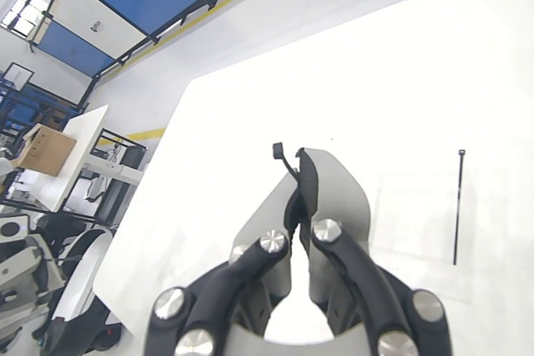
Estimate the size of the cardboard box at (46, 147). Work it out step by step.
True span ≈ 23.5 cm
Edge pixels: (36, 171), (54, 129)
Apparent span = √((54 − 36)² + (171 − 129)²) = 46 px
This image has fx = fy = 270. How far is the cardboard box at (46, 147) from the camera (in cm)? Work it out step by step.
Depth = focal length × true span / apparent span = 270 × 23.5 / 46 = 137.9 cm
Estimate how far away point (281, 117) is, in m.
0.447
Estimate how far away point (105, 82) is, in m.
4.064
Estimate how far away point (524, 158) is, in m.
0.233
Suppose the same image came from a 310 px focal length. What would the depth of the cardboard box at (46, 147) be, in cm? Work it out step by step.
Depth = focal length × true span / apparent span = 310 × 23.5 / 46 = 158.4 cm
